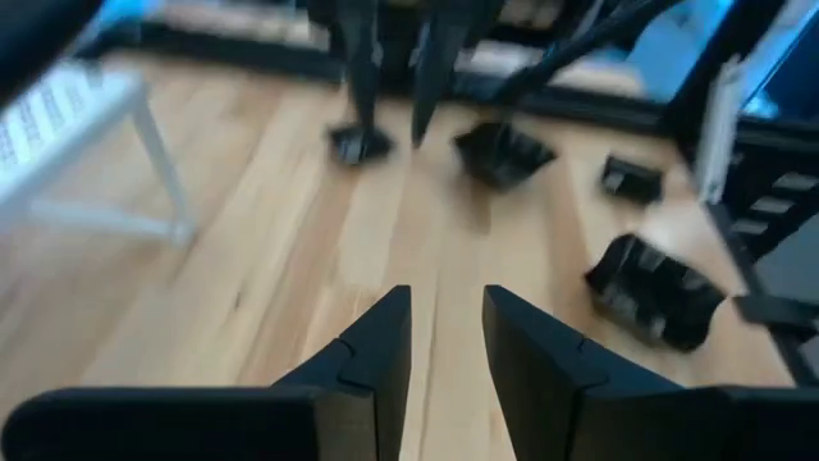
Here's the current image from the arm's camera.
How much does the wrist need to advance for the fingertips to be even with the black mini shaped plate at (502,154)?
About 13.8 in.
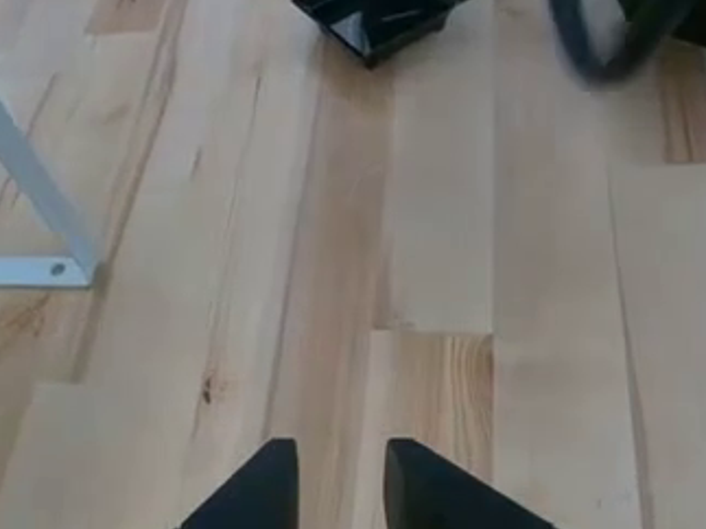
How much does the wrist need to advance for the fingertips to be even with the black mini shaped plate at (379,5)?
About 11.0 in.
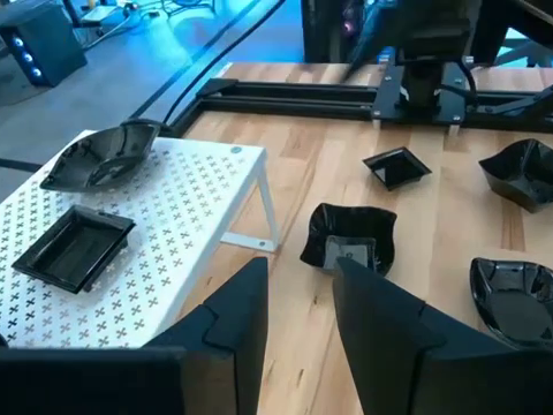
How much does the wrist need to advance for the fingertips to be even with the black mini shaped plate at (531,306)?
About 6.8 in.
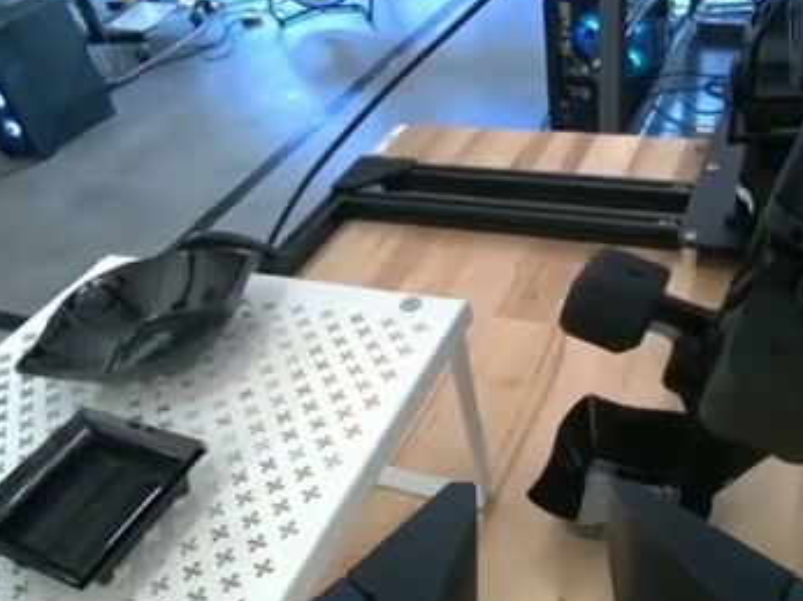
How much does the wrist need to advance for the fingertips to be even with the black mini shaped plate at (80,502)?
About 5.5 in.
